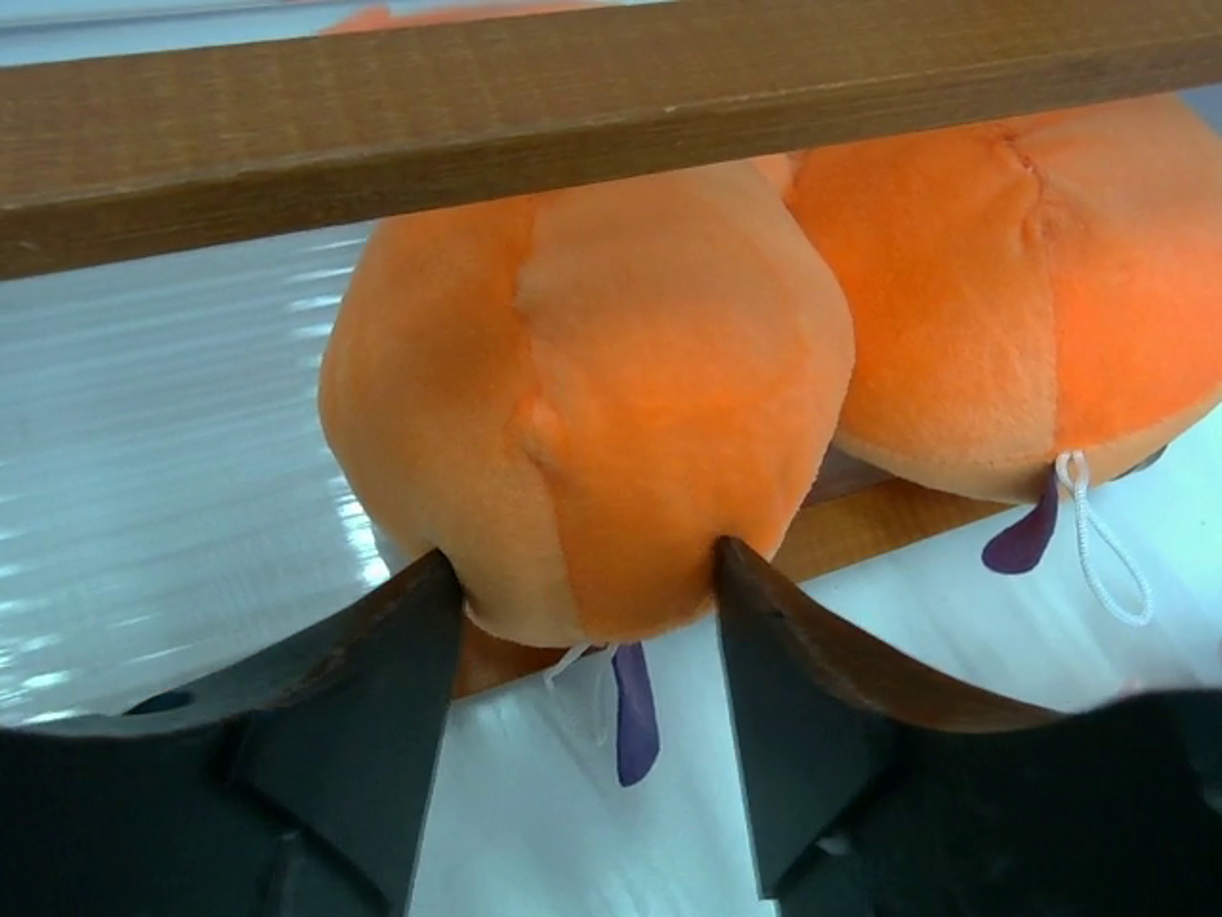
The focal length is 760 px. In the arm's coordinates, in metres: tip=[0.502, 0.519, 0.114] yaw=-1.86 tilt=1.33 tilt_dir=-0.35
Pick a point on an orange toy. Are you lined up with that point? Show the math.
Orange toy: pixel (1024, 262)
Where the gripper would land if lowered vertically: (588, 561)
Offset right in the image ≈ 0.082 m
Offset up in the image ≈ 0.054 m
Image right, in the arm's axes = (cos(yaw), sin(yaw)) = (cos(-1.86), sin(-1.86)) = (-0.285, -0.958)
Image up, in the arm's axes = (-sin(yaw), cos(yaw)) = (0.958, -0.285)
Move = offset right * image right + offset up * image up = 0.082 * (-0.285, -0.958) + 0.054 * (0.958, -0.285) = (0.028, -0.094) m
New position = tip + move = (0.502, 0.519) + (0.028, -0.094) = (0.530, 0.425) m
Length of the move = sqrt(0.028^2 + (-0.094)^2) = 0.098 m
Lined up (within 0.02 m)? 0.098 >= 0.02, so no
